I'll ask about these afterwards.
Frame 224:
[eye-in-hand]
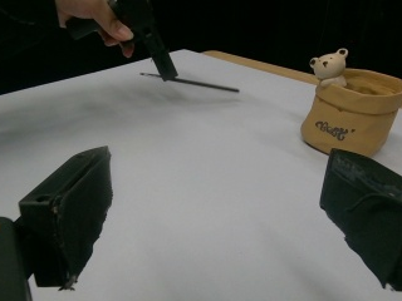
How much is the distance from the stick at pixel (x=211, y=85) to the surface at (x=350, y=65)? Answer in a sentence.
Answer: In the real scene, the stick at pixel (x=211, y=85) and the surface at (x=350, y=65) are separated by 140.1 cm, point to point.
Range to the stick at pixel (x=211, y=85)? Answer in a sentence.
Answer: The distance from the camera to the stick at pixel (x=211, y=85) is 48.2 cm.
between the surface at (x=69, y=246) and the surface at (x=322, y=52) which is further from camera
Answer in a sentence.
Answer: Between the surface at (x=69, y=246) and the surface at (x=322, y=52), the more distant from the lens is the surface at (x=322, y=52).
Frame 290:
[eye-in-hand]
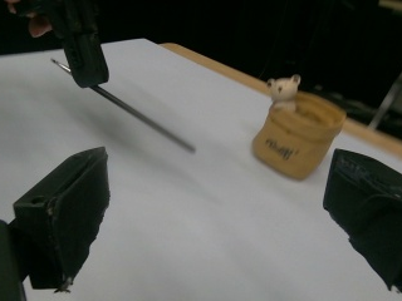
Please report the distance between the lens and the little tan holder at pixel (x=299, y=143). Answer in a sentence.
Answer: From the look of it, the little tan holder at pixel (x=299, y=143) is 29.1 cm from the camera.
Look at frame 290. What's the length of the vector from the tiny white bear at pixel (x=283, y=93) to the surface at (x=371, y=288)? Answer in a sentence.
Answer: The straight-line distance between the tiny white bear at pixel (x=283, y=93) and the surface at (x=371, y=288) is 18.7 cm.
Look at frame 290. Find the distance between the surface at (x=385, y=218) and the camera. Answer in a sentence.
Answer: Along the camera's viewing axis, the surface at (x=385, y=218) is 7.0 cm out.
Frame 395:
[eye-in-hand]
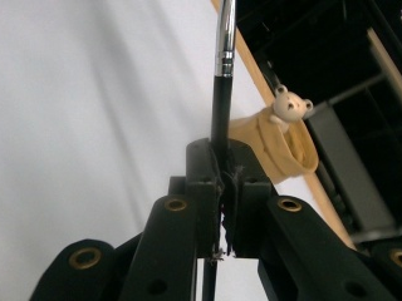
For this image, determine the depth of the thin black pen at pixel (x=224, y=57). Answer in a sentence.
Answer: In camera coordinates, the thin black pen at pixel (x=224, y=57) has a depth of 9.1 cm.
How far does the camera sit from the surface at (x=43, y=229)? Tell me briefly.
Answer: The depth of the surface at (x=43, y=229) is 15.8 cm.
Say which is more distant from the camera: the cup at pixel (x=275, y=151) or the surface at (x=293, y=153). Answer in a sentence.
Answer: Of the cup at pixel (x=275, y=151) and the surface at (x=293, y=153), the one sitting further away is the surface at (x=293, y=153).
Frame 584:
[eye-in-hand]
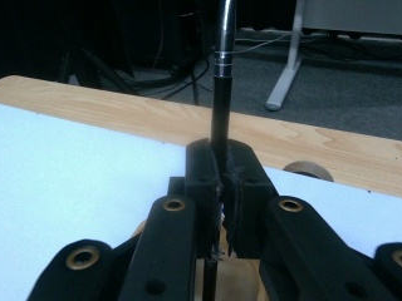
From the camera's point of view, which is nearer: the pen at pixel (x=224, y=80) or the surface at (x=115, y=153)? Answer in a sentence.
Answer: Comparing the pen at pixel (x=224, y=80) and the surface at (x=115, y=153), the smaller distance from the camera belongs to the pen at pixel (x=224, y=80).
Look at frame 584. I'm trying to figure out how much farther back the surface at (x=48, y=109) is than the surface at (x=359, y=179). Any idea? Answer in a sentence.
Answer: The surface at (x=48, y=109) is more remote from the camera than the surface at (x=359, y=179) by 13.4 cm.
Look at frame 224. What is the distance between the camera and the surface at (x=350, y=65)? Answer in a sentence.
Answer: The distance from the camera to the surface at (x=350, y=65) is 155.8 cm.
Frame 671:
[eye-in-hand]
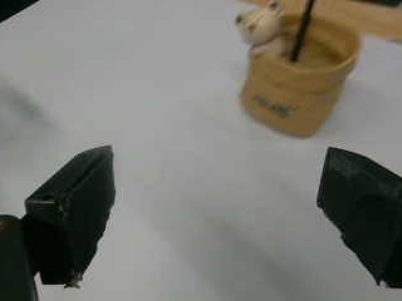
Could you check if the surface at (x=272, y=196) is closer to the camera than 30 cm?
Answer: yes
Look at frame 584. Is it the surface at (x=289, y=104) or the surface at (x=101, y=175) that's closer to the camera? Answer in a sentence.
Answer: Depth-wise, of the surface at (x=289, y=104) and the surface at (x=101, y=175), the nearer is the surface at (x=101, y=175).
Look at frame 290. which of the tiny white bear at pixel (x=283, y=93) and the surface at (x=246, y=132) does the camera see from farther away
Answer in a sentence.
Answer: Of the tiny white bear at pixel (x=283, y=93) and the surface at (x=246, y=132), the more distant from the viewpoint is the surface at (x=246, y=132).
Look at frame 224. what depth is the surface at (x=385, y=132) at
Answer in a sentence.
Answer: In camera coordinates, the surface at (x=385, y=132) has a depth of 27.4 cm.
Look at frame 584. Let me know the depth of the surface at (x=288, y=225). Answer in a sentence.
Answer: Seen from the camera, the surface at (x=288, y=225) lies at a depth of 6.5 cm.
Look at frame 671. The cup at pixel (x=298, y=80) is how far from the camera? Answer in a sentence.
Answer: The cup at pixel (x=298, y=80) has a depth from the camera of 19.4 cm.
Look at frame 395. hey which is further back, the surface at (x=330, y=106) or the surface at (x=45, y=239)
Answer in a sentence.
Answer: Of the surface at (x=330, y=106) and the surface at (x=45, y=239), the one with the larger depth is the surface at (x=330, y=106).
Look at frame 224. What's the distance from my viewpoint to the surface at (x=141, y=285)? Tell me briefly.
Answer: The surface at (x=141, y=285) sits 18.9 cm from the camera.
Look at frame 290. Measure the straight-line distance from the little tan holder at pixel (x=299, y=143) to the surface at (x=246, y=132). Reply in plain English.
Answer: Straight-line distance, the little tan holder at pixel (x=299, y=143) to the surface at (x=246, y=132): 10.9 cm.
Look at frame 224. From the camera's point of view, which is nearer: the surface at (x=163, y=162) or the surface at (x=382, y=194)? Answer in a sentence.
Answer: For the surface at (x=163, y=162) versus the surface at (x=382, y=194), closer to the camera is the surface at (x=382, y=194).
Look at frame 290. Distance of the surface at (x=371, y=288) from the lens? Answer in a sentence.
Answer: Relative to the camera, the surface at (x=371, y=288) sits at a depth of 22.5 cm.
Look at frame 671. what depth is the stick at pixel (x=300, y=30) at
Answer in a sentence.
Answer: The distance between the lens and the stick at pixel (x=300, y=30) is 21.6 cm.
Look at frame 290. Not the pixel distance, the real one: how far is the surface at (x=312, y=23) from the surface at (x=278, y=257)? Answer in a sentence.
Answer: The Euclidean distance from the surface at (x=312, y=23) to the surface at (x=278, y=257) measures 160.2 cm.
